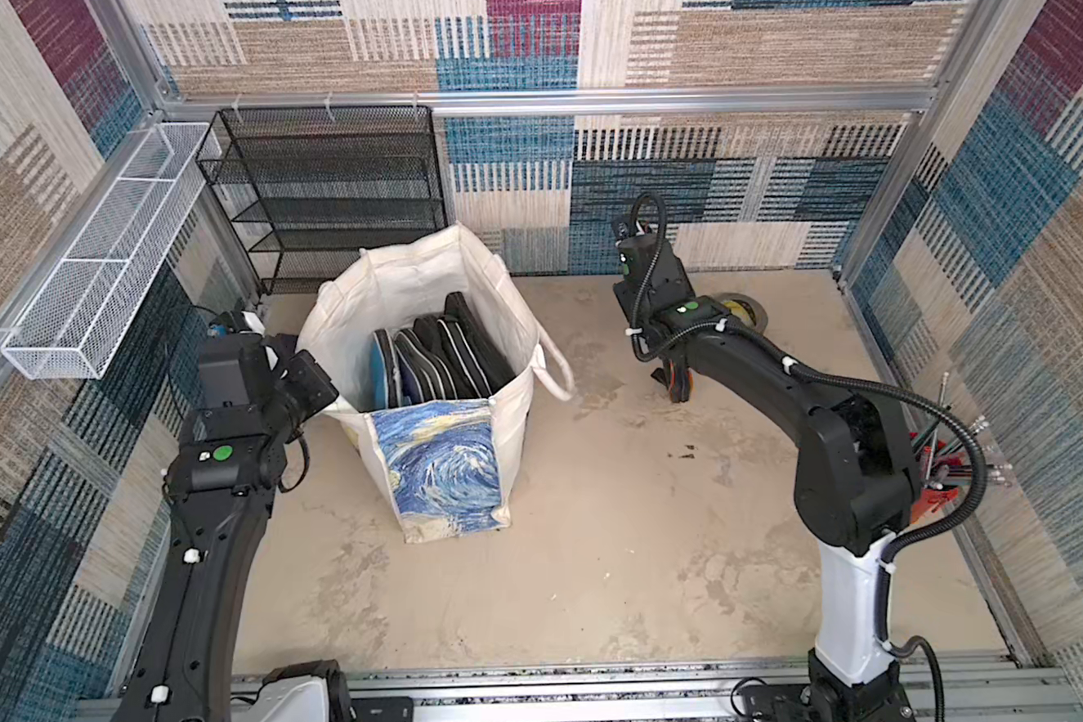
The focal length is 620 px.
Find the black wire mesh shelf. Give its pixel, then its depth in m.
(305, 188), 1.102 m
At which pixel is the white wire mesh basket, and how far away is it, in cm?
(74, 325), 71.7 cm
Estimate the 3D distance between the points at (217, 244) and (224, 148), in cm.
23.1
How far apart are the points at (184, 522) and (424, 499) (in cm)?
36.9
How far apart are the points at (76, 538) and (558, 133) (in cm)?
89.2
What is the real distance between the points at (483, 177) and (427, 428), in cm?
53.9
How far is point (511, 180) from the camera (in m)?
1.101
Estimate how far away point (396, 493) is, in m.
0.806
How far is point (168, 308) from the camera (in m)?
0.986
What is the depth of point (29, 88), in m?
0.716
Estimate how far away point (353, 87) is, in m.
0.953
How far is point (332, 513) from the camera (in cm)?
93.2
